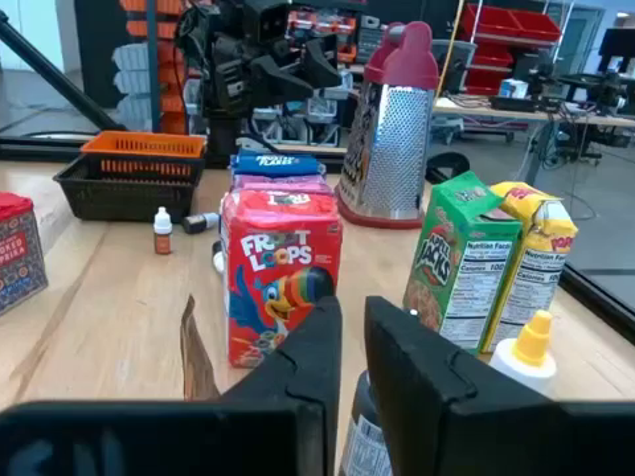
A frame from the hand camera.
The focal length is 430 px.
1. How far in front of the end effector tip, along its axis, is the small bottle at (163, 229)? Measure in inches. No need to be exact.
12 inches
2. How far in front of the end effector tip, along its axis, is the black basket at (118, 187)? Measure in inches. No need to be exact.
14 inches
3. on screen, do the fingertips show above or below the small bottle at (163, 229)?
below
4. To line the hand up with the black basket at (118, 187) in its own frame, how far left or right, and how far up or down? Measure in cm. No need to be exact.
left: 22 centimeters, then down: 5 centimeters
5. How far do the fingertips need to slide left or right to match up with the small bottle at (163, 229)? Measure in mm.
left: 158 millimeters
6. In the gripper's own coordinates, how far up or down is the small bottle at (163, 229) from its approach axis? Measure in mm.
down: 86 millimeters
